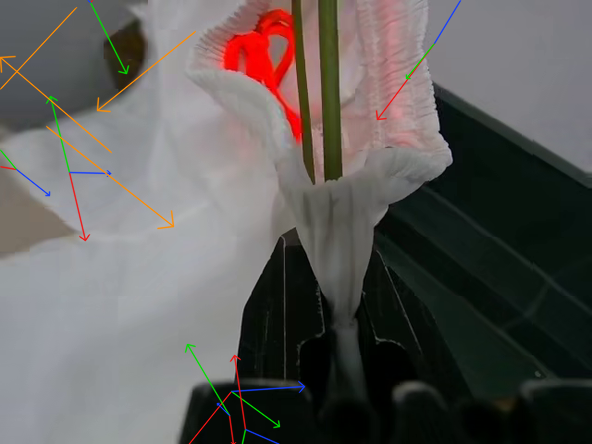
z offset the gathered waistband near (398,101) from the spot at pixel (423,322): 0.03 m
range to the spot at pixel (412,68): 0.10 m
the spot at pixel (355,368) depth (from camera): 0.06 m
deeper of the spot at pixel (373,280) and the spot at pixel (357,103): the spot at pixel (357,103)
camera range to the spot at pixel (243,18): 0.13 m
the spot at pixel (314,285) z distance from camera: 0.07 m
